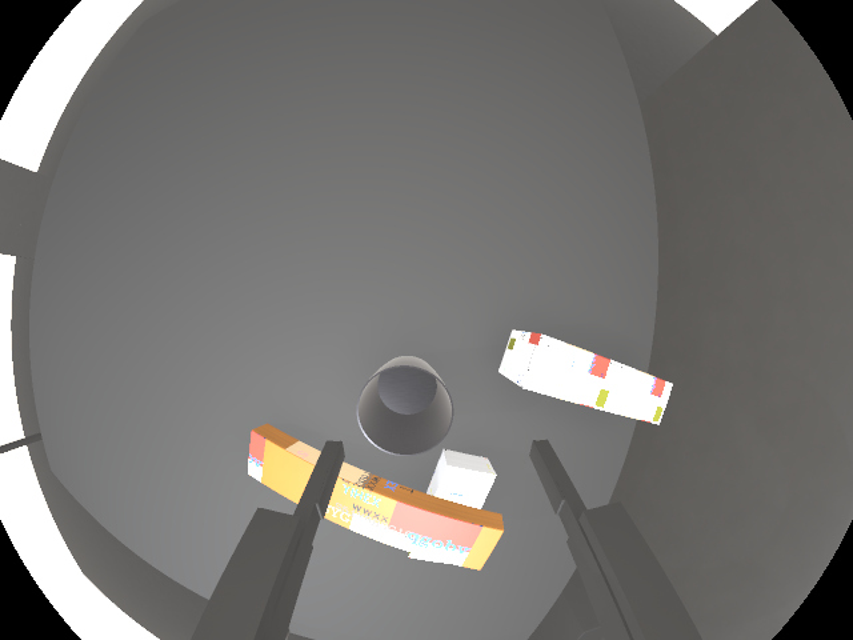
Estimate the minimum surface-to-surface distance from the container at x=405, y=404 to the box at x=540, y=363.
around 4.5cm
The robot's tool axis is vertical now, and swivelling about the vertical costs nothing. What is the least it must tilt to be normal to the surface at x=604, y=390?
around 0°
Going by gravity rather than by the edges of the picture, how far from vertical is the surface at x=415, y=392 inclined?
around 90°
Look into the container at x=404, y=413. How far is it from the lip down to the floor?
around 6.3cm
